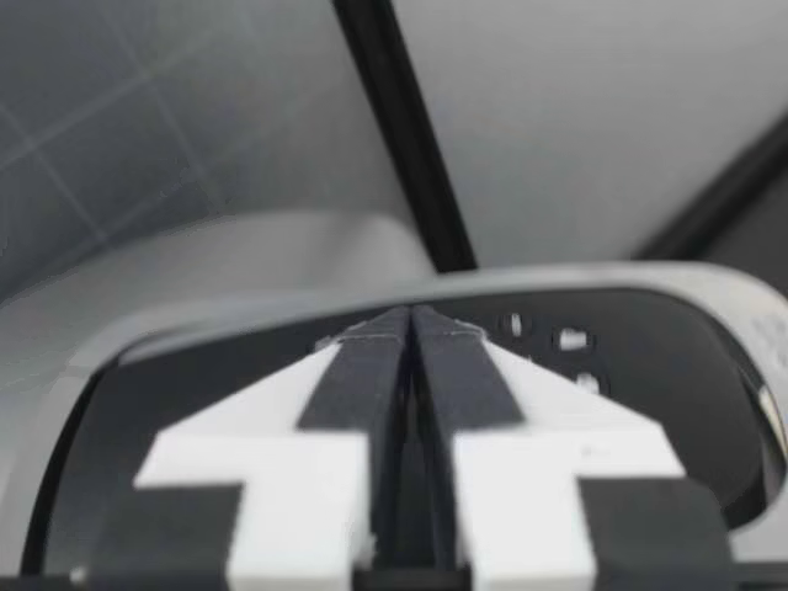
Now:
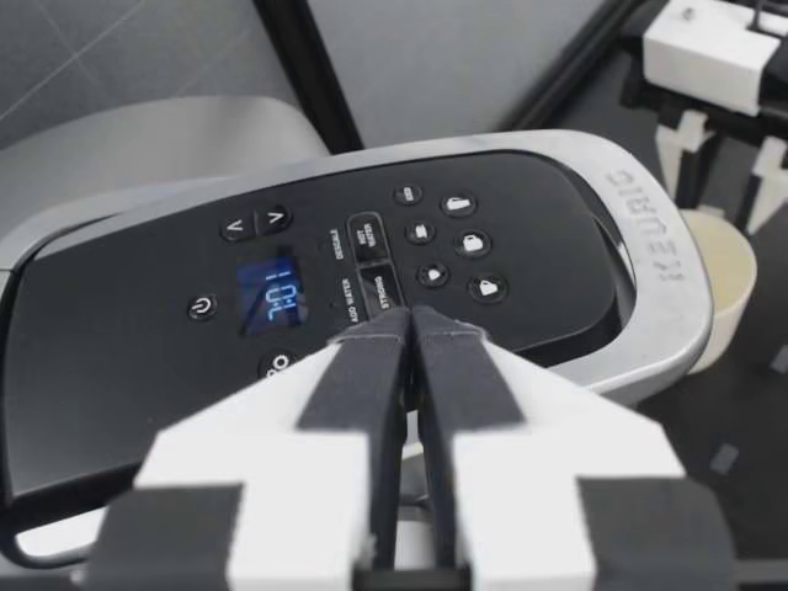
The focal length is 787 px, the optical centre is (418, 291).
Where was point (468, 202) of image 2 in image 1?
[585, 340]
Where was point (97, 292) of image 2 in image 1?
[169, 404]
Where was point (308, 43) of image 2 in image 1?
[429, 169]
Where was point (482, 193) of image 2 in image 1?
[601, 331]
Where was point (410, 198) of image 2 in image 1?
[518, 329]
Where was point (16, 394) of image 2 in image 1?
[66, 509]
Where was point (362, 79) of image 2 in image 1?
[482, 208]
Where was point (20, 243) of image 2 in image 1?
[105, 345]
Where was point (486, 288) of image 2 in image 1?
hidden
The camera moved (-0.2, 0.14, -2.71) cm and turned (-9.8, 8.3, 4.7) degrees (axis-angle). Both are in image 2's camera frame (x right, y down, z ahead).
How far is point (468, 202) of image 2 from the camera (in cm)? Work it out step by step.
In image 1: (585, 340)
Lens distortion: small
Corrected for the turn = (585, 340) rotated by (9.8, -8.3, -4.7) degrees = (467, 196)
Parallax in y = 196 − 202 = -6 px, too small to triangulate
Estimated depth ≈ 23.0 cm
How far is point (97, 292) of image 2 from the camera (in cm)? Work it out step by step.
In image 1: (169, 404)
Lens distortion: small
Corrected for the turn = (169, 404) rotated by (9.8, -8.3, -4.7) degrees = (46, 297)
Parallax in x = 46 − 97 = -51 px
Pixels from centre = 46 − 418 = -372 px
Depth = (focal length × move right − pixels from centre × move ahead) / parallax = (787 × (-0.2) − (-372) × (-2.71)) / (-51) = (-157.4 − 1008.12) / (-51) = -1165.52 / (-51) = 22.9 cm
